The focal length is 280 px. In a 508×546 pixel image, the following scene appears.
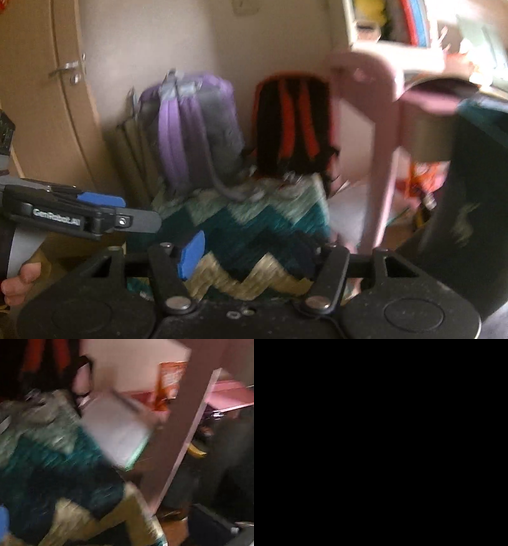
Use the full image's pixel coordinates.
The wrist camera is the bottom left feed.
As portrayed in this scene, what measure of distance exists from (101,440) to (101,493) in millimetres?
291

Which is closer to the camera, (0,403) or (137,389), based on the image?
(0,403)

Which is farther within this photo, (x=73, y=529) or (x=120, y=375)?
(x=120, y=375)

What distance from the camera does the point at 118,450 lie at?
0.800 meters

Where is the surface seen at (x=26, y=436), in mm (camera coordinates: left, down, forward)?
(221, -12, 602)

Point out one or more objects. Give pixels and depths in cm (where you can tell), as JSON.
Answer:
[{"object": "white paper", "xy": [120, 429], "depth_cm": 86.5}, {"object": "orange wrapper", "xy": [171, 383]}, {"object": "zigzag rug", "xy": [32, 466], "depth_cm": 54.2}]

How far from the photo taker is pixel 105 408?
920 millimetres

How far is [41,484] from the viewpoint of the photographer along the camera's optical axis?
0.514m

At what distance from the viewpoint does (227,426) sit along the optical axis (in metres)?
0.691

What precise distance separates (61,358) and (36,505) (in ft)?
1.292

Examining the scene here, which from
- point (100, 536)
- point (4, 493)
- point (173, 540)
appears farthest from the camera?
point (173, 540)

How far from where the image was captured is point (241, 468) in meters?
0.516

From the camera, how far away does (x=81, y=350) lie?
2.396 feet

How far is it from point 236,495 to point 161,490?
18.5cm

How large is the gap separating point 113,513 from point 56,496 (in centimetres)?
12.6

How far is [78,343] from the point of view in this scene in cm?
71.5

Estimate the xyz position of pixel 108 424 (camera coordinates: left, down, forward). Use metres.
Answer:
(0.056, -0.054, 0.863)

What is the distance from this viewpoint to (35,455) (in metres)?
0.569
